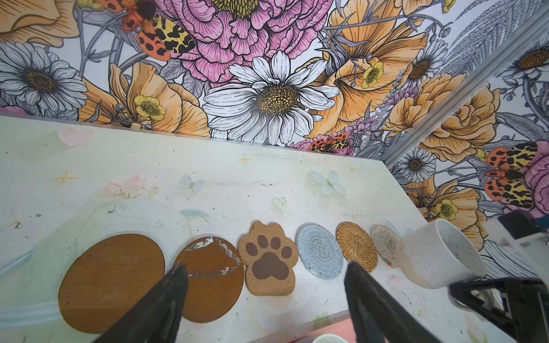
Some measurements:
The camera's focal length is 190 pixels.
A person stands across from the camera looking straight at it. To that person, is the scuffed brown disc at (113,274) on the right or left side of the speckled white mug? right
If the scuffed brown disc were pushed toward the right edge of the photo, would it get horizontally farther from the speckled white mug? no
